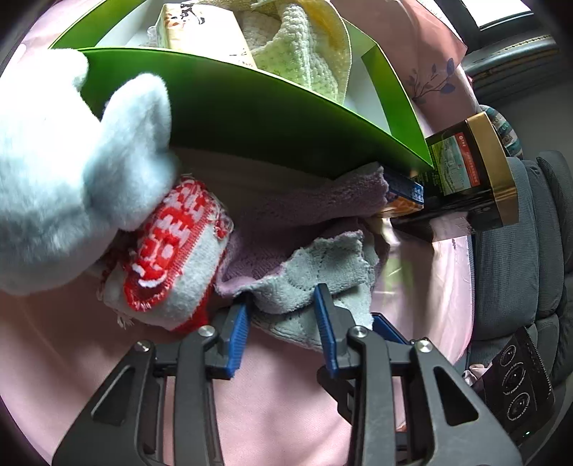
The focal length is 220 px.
Depth-wise, the surface at (411, 250) exceeds the surface at (265, 406) by twelve centimetres.
The estimated depth of the surface at (345, 170) from the camera is sixteen centimetres.
The surface at (341, 334) appears at a camera distance of eight centimetres.
The distance between the lens and the surface at (336, 299) is thirteen centimetres.
The surface at (336, 299) and the surface at (411, 250) are sixteen centimetres apart.
The distance between the lens and the surface at (417, 171) is fifteen centimetres.
The surface at (450, 338) lies at roughly twenty-nine centimetres from the camera.
